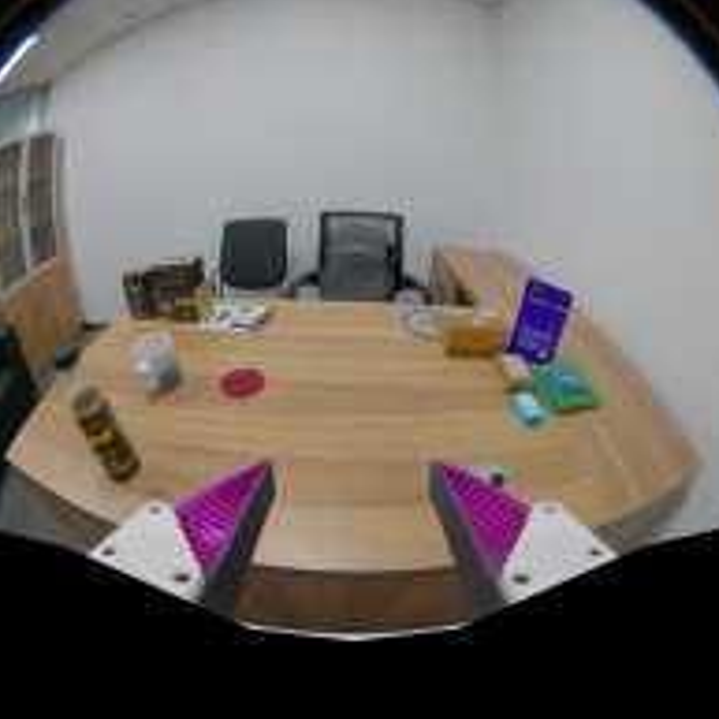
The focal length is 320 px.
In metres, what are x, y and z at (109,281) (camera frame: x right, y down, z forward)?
(-1.936, -0.581, 1.906)

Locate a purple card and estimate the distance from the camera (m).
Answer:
[542,314], 0.674 m

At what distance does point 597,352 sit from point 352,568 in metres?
0.908

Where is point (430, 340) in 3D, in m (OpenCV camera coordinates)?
(0.174, -0.045, 0.788)

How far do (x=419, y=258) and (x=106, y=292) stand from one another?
2.397 meters

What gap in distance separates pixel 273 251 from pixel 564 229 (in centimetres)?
145.2

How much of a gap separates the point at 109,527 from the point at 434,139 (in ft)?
7.013

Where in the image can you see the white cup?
(158, 366)

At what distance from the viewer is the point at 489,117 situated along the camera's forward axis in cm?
144.4

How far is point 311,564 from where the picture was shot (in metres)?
0.335

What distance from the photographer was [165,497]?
0.381 m

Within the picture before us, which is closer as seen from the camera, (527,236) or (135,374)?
(135,374)

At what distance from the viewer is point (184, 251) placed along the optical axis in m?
1.859

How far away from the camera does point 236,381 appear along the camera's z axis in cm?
61.4

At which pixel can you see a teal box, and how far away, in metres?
(568, 389), 0.590 metres

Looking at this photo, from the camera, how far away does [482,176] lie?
167.5 cm

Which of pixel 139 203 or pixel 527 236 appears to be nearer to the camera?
pixel 527 236

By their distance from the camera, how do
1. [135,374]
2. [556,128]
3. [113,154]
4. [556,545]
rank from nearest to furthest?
[556,545] → [135,374] → [556,128] → [113,154]

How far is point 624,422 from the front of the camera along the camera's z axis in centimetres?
53.8

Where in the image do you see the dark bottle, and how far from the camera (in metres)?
(102, 430), 0.333 metres

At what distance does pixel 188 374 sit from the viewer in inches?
24.52
